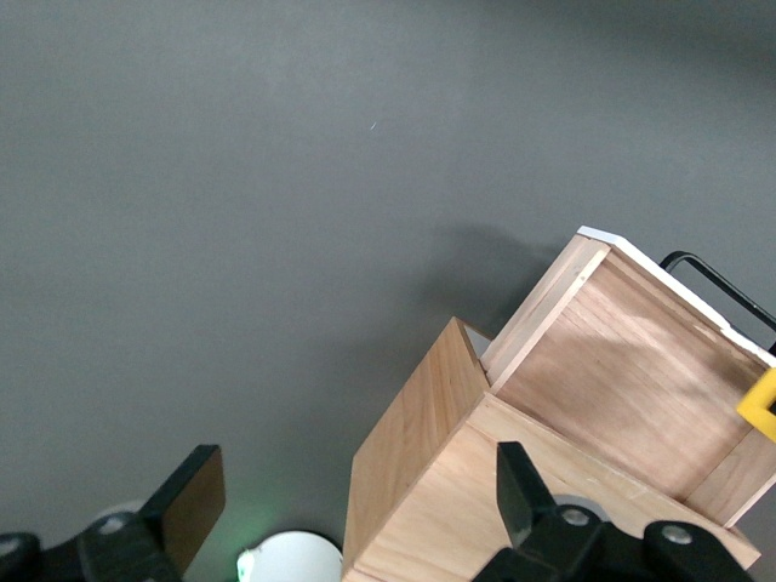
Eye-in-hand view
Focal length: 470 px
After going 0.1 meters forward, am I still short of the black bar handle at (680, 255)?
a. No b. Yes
b.
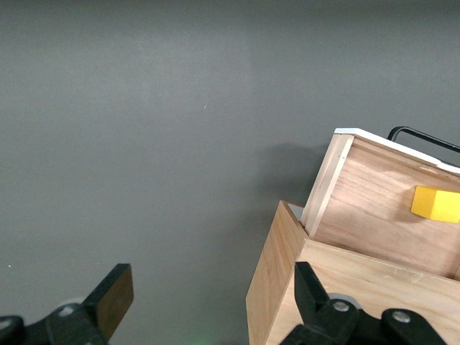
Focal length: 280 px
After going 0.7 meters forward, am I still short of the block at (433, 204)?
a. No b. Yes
a.
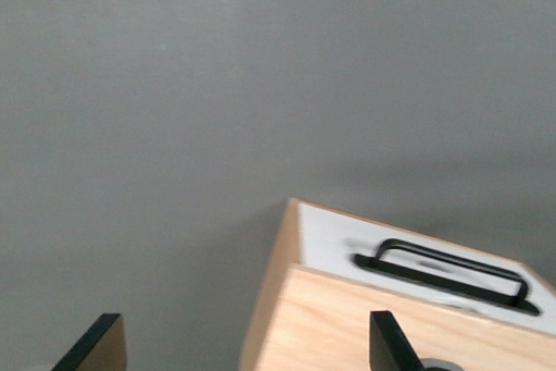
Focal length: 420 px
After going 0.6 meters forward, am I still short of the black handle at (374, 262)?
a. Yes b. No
b.
